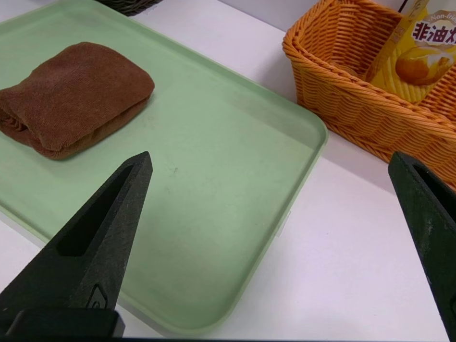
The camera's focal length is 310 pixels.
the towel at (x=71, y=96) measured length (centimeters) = 12.8
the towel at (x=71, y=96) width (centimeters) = 8.5
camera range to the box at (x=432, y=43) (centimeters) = 27.9
